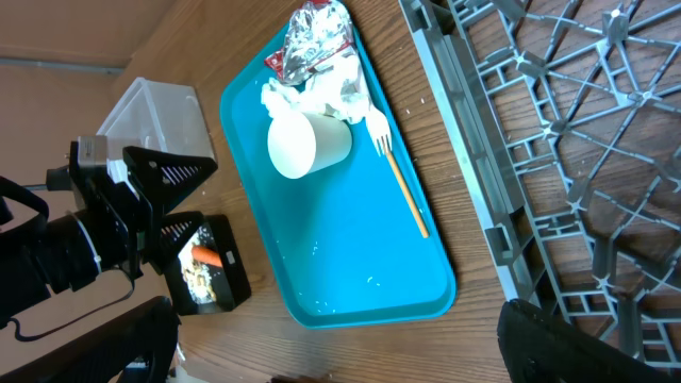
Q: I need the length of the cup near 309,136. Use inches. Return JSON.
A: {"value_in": 3.9}
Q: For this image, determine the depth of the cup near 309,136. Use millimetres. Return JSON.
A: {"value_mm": 368}
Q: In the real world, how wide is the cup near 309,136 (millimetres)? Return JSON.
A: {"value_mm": 64}
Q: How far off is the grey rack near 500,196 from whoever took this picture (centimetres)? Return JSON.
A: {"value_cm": 27.6}
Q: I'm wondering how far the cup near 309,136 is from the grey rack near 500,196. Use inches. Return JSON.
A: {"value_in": 7.7}
